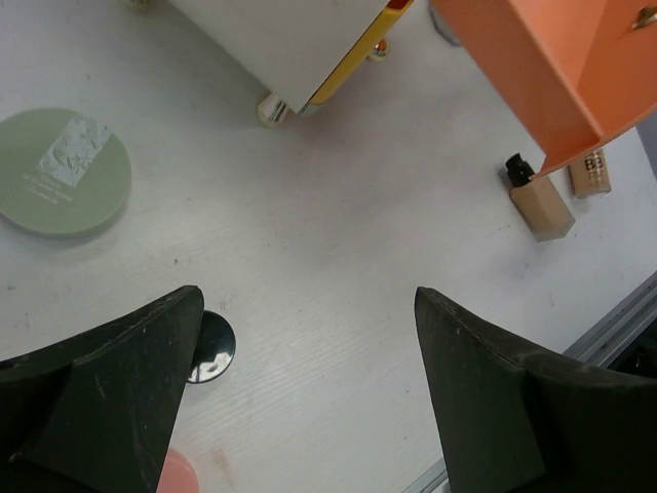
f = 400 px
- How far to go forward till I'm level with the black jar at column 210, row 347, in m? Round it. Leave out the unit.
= 0.03
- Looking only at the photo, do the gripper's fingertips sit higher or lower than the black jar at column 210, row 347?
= Higher
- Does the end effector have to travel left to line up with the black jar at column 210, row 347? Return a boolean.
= True
